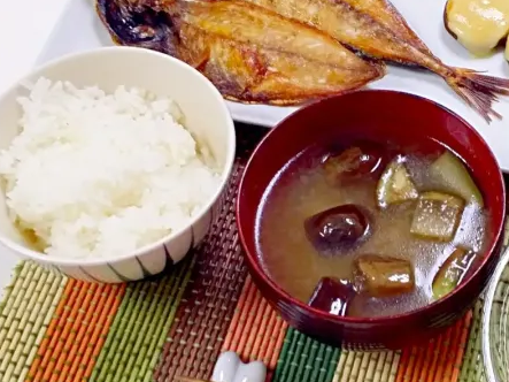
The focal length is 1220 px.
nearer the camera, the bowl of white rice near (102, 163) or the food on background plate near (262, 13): bowl of white rice
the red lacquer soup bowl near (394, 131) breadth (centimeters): 11
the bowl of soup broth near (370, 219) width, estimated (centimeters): 11
